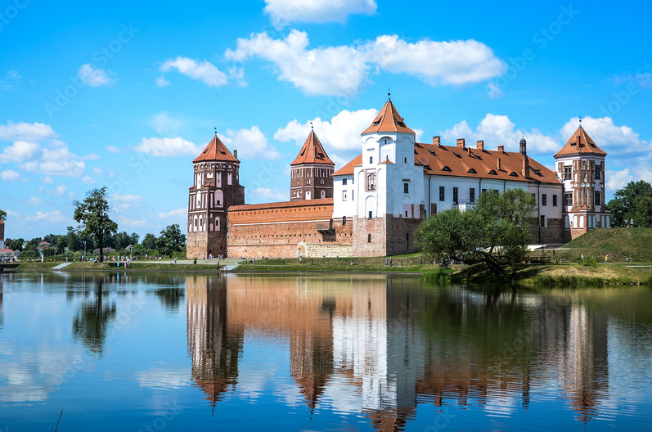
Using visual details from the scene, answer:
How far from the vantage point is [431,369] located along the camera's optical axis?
12.0 meters

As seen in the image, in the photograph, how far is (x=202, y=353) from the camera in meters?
13.8

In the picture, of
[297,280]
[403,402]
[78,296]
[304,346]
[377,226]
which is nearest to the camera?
[403,402]

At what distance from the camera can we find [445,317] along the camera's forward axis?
65.0ft

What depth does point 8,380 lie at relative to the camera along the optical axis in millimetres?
11104

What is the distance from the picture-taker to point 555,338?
15680 mm

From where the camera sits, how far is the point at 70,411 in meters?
9.24

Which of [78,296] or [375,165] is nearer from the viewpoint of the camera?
[78,296]

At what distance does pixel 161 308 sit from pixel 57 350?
9688 mm

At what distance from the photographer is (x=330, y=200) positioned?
68.2 meters

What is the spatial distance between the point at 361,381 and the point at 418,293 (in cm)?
1933

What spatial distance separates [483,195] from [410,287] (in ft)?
56.8

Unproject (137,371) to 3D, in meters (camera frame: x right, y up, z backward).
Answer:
(-3.27, -2.68, -11.96)

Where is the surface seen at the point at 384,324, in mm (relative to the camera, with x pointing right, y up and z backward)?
(1534, -2867, -18483)

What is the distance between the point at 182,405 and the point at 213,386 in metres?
1.20

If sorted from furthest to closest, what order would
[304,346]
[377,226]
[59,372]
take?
1. [377,226]
2. [304,346]
3. [59,372]

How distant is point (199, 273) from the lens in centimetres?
5534

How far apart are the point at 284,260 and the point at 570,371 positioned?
51.8 meters

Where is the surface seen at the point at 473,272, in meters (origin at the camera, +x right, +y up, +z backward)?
(8.59, -3.32, -40.90)

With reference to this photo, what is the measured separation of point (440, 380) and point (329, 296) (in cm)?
1718

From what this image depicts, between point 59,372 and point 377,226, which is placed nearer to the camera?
point 59,372

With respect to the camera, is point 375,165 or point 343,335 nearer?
point 343,335

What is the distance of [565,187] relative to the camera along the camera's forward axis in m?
71.5
